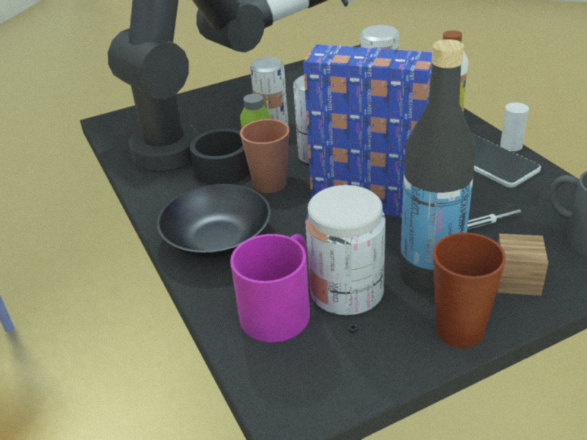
Tell me the distance from the camera to the phone located at x=502, y=163. Measure in mm. Roughly is fine. Don't use digits.
one thousand twenty-four millimetres
Tell me the distance from the camera to the mug located at x=273, y=299. Measure in mm. Roughly is fine. Don't use digits.
seven hundred thirty-six millimetres
Tell me the distance from the camera to the screwdriver located at x=488, y=219. Measure in mm. Roughly is fine. Don't use digits.
nine hundred fourteen millimetres
Tell me the distance from the camera to pixel x=168, y=140. Measure in mm. Roughly is fine. Don't use digits.
one thousand seventy-five millimetres
